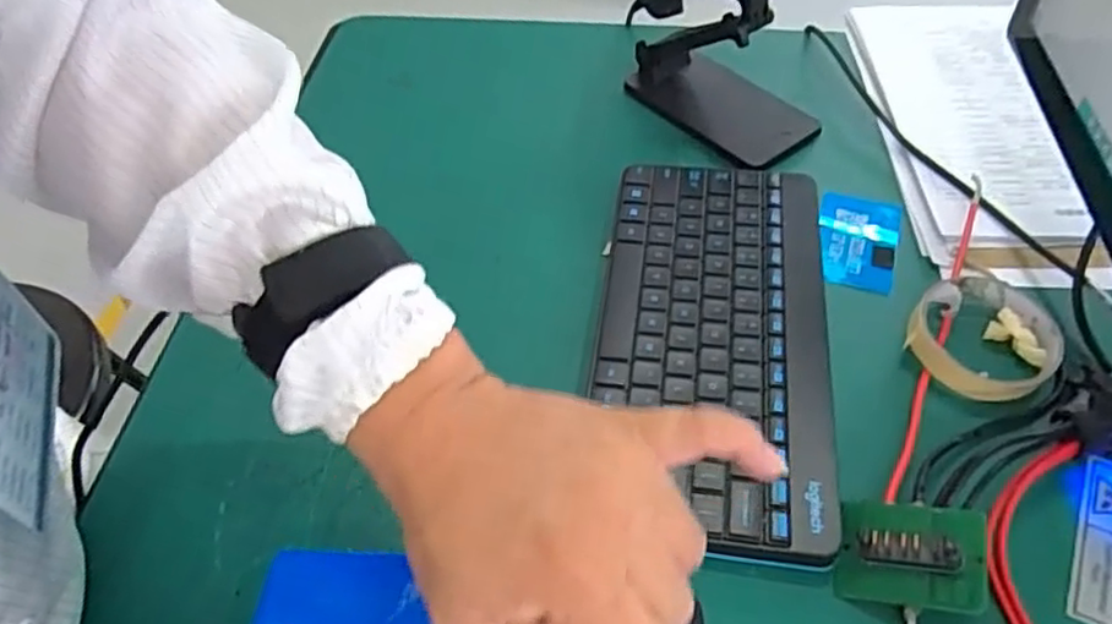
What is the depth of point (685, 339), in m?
0.485
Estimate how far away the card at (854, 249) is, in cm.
56.0
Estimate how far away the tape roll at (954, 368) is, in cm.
49.0
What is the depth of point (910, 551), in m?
0.385
